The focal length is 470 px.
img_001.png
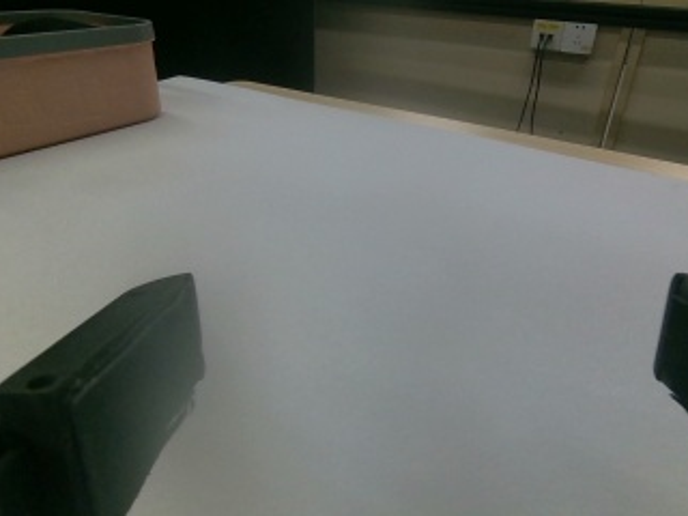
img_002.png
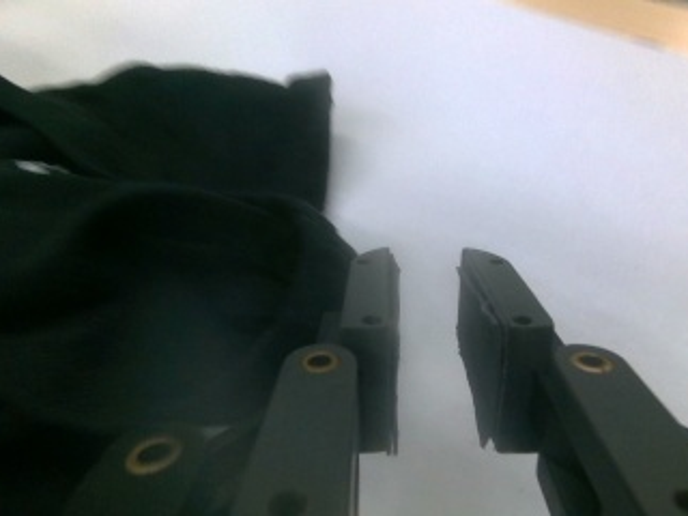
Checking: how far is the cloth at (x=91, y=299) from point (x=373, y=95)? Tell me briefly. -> Estimated: 15.5 cm.
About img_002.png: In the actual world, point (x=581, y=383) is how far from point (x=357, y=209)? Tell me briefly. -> My estimate is 13.6 cm.
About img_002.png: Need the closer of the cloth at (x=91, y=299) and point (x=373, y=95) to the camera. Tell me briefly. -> The cloth at (x=91, y=299) is closer to the camera.
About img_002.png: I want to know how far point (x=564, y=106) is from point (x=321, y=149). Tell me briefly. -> I get 12.2 cm.
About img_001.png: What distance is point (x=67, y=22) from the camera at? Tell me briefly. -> Roughly 53.7 cm.
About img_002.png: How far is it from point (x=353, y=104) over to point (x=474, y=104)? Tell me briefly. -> Looks like 5.9 cm.
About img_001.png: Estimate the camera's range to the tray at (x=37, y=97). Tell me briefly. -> The camera is 40.7 cm from the tray at (x=37, y=97).
